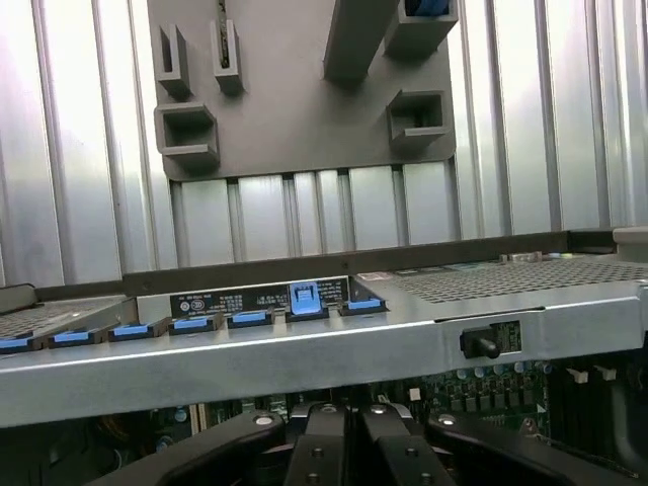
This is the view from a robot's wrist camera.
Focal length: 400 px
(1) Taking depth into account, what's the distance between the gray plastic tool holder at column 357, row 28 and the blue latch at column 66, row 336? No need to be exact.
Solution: 20 centimetres.
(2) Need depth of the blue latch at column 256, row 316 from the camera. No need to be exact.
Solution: 14 centimetres.
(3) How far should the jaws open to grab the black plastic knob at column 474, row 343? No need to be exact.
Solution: 1 centimetre.
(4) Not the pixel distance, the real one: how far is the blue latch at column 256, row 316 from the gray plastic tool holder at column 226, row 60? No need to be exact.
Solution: 20 centimetres.
